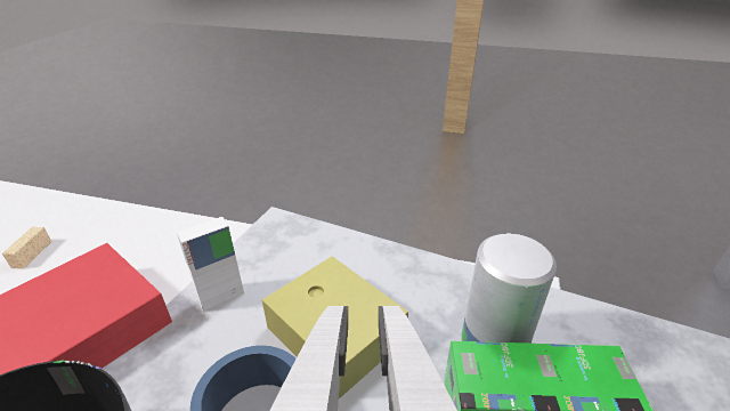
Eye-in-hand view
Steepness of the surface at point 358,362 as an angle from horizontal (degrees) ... 89
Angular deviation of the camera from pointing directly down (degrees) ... 54
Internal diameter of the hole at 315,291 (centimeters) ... 1.6
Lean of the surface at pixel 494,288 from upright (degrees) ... 0
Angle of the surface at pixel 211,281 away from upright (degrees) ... 0
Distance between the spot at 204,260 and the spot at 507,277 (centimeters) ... 29.7
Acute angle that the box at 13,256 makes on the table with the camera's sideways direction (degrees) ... 85
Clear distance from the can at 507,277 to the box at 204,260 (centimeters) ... 24.7
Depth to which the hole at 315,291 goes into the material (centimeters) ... 0.5
